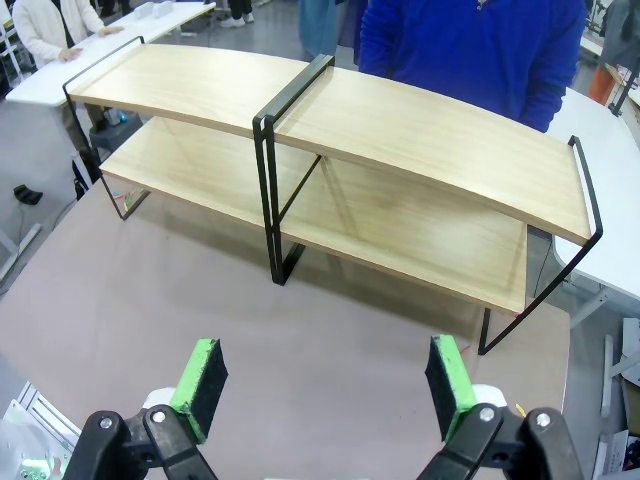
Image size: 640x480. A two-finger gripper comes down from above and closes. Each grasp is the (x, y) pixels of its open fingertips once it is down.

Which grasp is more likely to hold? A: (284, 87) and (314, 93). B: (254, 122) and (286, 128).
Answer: A

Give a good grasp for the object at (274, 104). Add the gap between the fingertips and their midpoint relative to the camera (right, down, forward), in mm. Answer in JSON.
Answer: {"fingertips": [[255, 107], [319, 100]], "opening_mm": 82, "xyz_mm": [-41, -179, 426]}

